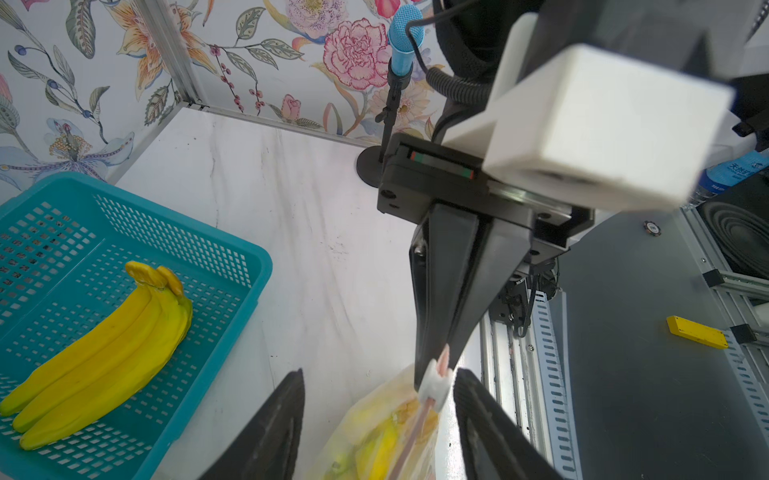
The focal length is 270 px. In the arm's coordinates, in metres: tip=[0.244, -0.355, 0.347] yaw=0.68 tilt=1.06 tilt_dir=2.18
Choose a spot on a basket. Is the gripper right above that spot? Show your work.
Basket: pixel (257, 267)
Going straight down, the gripper lands at: (351, 415)
Offset right in the image ≈ -0.141 m
Offset up in the image ≈ 0.159 m
Image right, in the arm's axes = (cos(yaw), sin(yaw)) = (cos(0.68), sin(0.68)) = (0.778, 0.629)
Image up, in the arm's axes = (-sin(yaw), cos(yaw)) = (-0.629, 0.778)
Move = offset right × image right + offset up × image up = -0.141 × (0.778, 0.629) + 0.159 × (-0.629, 0.778) = (-0.210, 0.035) m
Goal = tip + move = (0.244, -0.355) + (-0.210, 0.035) = (0.034, -0.320) m
Length of the move = √((-0.210)² + 0.035²) = 0.213 m
Lined up (within 0.02 m)? 0.213 ≥ 0.02, so no
